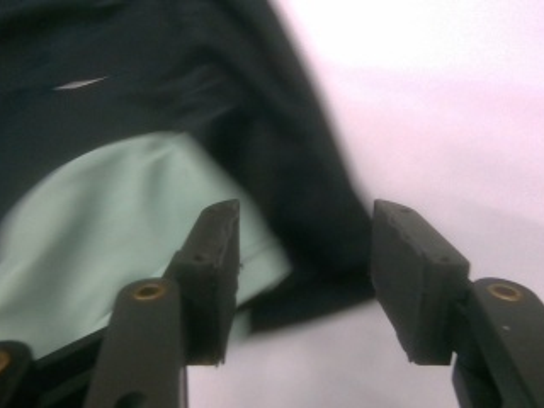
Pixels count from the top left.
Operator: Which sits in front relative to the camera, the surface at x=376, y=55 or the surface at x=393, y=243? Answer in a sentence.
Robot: That's the surface at x=393, y=243.
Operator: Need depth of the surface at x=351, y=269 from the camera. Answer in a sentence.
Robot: I'd say 15.0 centimetres.
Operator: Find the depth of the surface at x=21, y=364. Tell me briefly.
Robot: Estimated at 5.4 centimetres.
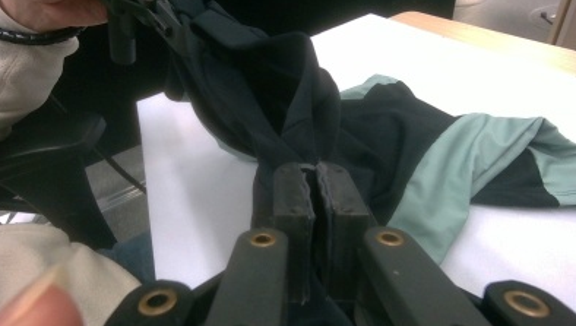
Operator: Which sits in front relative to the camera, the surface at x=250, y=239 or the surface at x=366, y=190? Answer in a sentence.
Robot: That's the surface at x=250, y=239.
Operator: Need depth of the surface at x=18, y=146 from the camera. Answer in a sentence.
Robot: I'd say 37.8 centimetres.
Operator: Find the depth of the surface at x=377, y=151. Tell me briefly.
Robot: Estimated at 30.3 centimetres.
